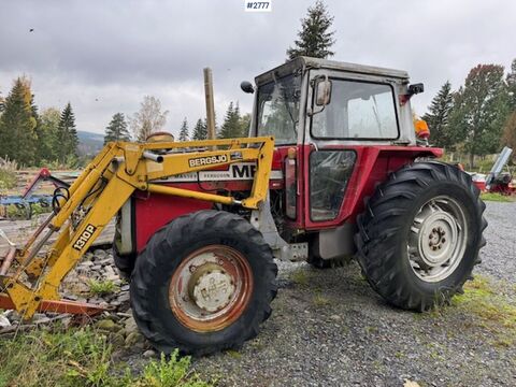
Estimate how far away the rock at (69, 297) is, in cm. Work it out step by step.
Endpoints: (63, 296), (77, 299)
True size ≈ 14.4 cm
Size in the image = √((77 − 63)² + (299 − 296)²) = 14 px
Focal length ≈ 400 px
Distance = focal length × true size / size in the image = 400 × 14.4 / 14 = 411.4 cm
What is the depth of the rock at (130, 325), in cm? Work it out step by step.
Endpoints: (130, 317), (135, 332)
True size ≈ 12.5 cm
Size in the image = √((135 − 130)² + (332 − 317)²) = 16 px
Distance = focal length × true size / size in the image = 400 × 12.5 / 16 = 312.5 cm
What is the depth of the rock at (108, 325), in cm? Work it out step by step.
Endpoints: (96, 322), (120, 328)
True size ≈ 19.4 cm
Size in the image = √((120 − 96)² + (328 − 322)²) = 25 px
Distance = focal length × true size / size in the image = 400 × 19.4 / 25 = 310.4 cm
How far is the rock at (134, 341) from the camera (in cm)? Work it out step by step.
Endpoints: (125, 340), (144, 340)
True size ≈ 14.0 cm
Size in the image = 144 − 125 = 19 px
Distance = focal length × true size / size in the image = 400 × 14.0 / 19 = 294.7 cm
